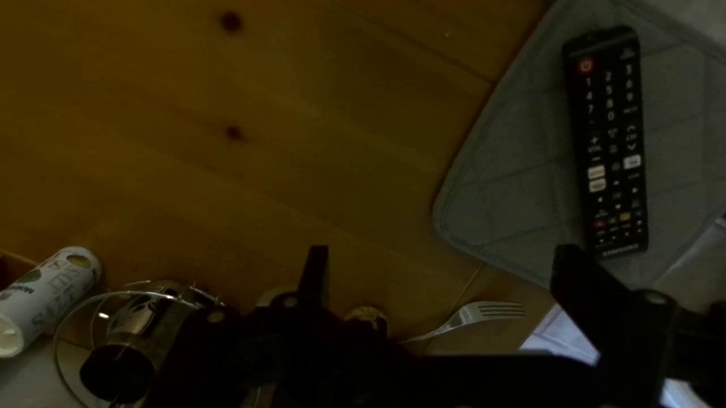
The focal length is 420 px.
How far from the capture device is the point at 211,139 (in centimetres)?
31.6

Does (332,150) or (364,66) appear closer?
(364,66)

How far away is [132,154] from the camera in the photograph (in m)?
0.324

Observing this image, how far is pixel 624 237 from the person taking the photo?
0.988 feet

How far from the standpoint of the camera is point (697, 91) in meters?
0.278

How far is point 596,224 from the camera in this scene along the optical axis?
11.69 inches

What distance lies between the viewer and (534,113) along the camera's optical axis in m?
0.291

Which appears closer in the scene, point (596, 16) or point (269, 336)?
point (269, 336)

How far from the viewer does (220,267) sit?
36.6 cm

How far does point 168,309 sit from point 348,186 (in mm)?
170

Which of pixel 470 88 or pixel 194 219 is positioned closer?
pixel 470 88

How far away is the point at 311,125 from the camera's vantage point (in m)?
0.308

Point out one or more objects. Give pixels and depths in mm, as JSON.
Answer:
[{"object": "remote", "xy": [610, 141], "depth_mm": 272}, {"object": "grey mat", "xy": [510, 192], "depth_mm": 318}]

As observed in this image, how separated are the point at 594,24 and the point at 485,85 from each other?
0.240ft

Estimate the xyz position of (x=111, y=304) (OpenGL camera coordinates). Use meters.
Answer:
(-0.232, -0.089, -0.380)

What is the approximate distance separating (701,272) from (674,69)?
17.8cm

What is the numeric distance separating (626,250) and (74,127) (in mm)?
424

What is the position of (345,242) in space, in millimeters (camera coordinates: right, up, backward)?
(-17, -30, -350)
